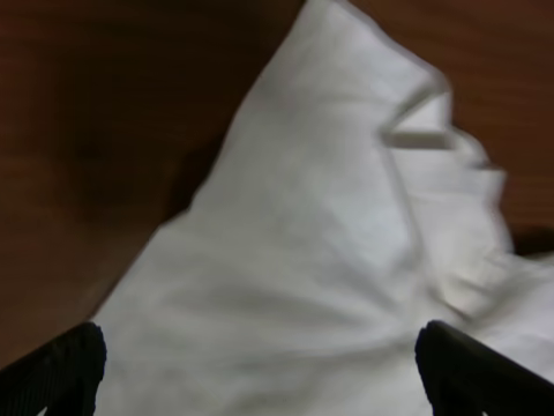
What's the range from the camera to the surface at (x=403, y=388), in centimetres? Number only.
20.7
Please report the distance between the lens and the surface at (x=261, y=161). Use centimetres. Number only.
18.1
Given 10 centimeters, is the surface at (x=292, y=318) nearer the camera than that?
nope
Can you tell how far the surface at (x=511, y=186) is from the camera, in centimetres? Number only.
21.7
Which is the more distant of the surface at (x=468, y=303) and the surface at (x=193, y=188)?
surface at (x=468, y=303)
